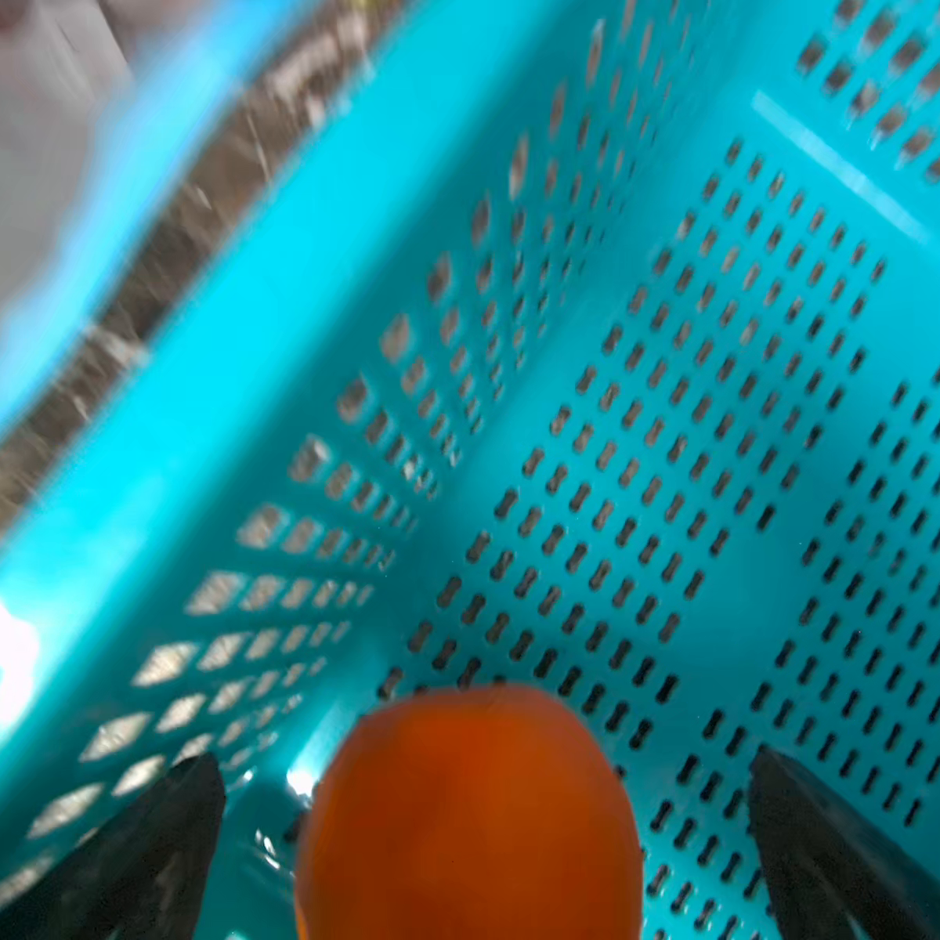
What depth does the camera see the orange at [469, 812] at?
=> 9.3cm.
